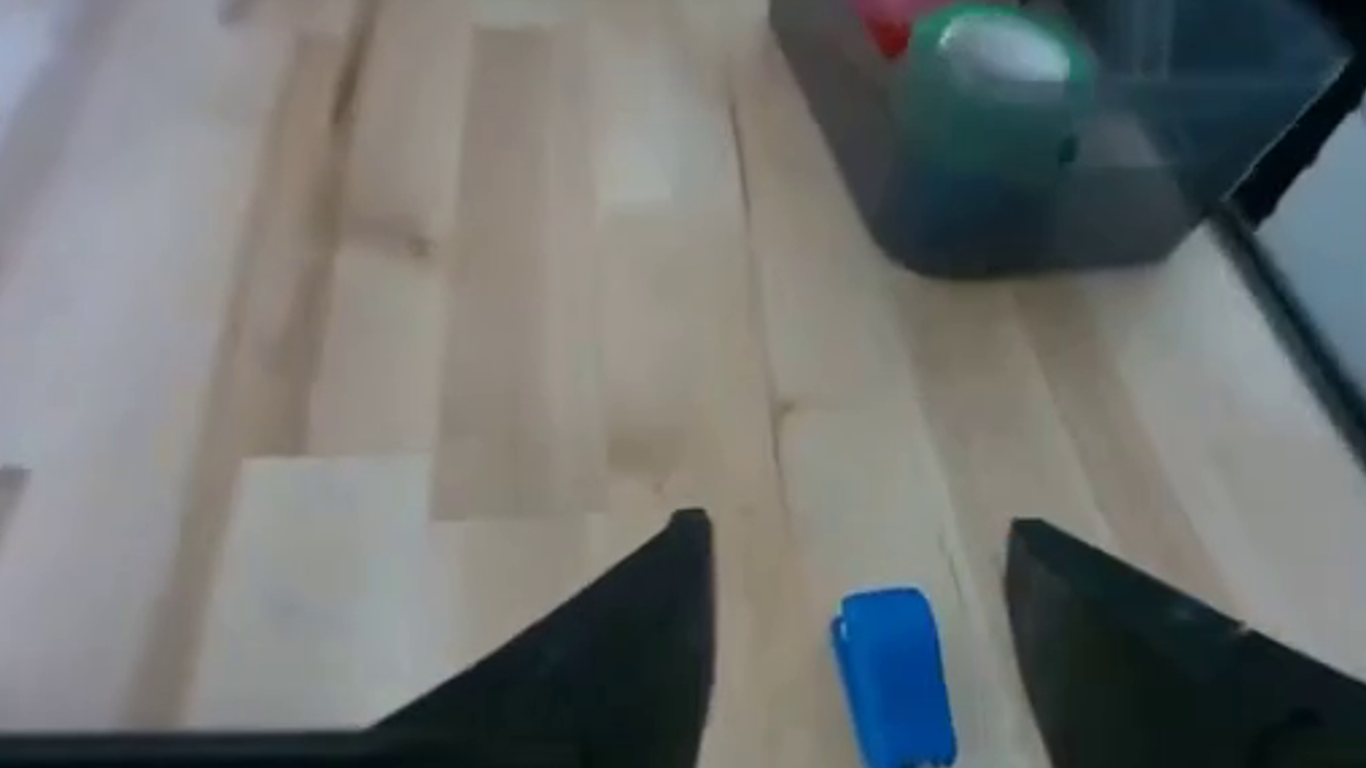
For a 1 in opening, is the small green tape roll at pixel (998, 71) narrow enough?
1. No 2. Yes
1. No

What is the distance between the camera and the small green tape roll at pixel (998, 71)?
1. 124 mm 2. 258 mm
2. 258 mm

